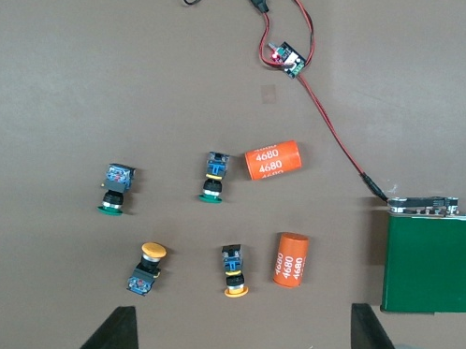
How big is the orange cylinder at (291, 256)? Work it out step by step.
Actual size ≈ 8.4 cm
Opposite edges: (285, 286), (296, 234)
Apparent size = sqrt((296 - 285)^2 + (286 - 234)^2) = 53 px
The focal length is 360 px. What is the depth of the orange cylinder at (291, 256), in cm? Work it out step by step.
Distance = focal length * actual size / apparent size = 360 * 8.4 / 53 = 57.1 cm
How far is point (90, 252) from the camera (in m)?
0.594
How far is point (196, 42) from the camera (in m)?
0.567
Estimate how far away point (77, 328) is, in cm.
60.5
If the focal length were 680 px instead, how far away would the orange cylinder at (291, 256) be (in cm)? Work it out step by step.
Distance = focal length * actual size / apparent size = 680 * 8.4 / 53 = 107.8 cm
